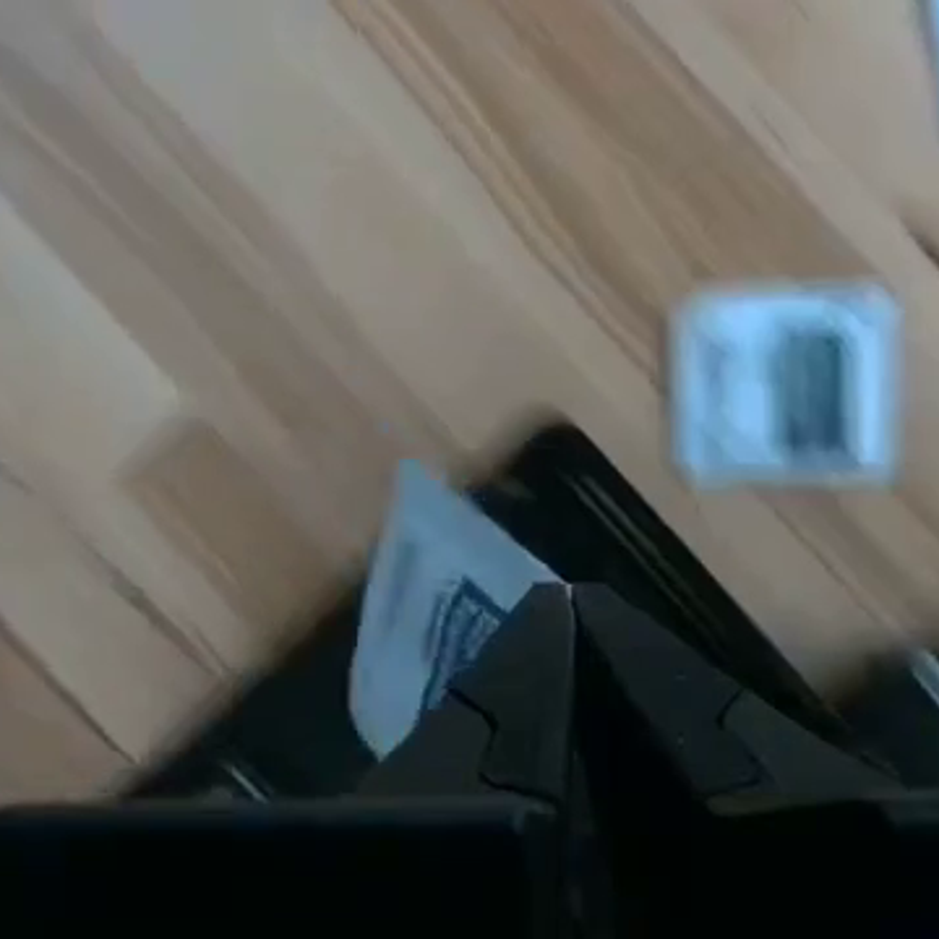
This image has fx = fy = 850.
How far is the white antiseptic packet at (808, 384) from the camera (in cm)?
22.0
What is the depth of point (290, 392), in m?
0.231
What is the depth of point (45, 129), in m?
0.231
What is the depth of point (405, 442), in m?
0.230
